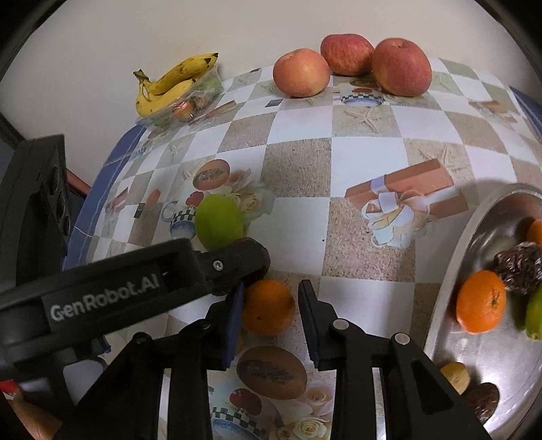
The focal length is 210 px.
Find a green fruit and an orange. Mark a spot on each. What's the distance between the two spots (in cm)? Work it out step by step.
Green fruit: pixel (219, 219), depth ≈ 14.9 cm
Orange: pixel (270, 304), depth ≈ 11.1 cm
Difference in the image plane ≈ 6.2 cm
Depth difference = 14.9 − 11.1 = 3.8 cm
Straight-line distance = √(difference in the image plane² + depth difference²) = √(6.2² + 3.8²) = 7.3 cm
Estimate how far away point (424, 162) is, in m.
0.13
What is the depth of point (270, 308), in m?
0.11
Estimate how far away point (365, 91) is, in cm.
19.2
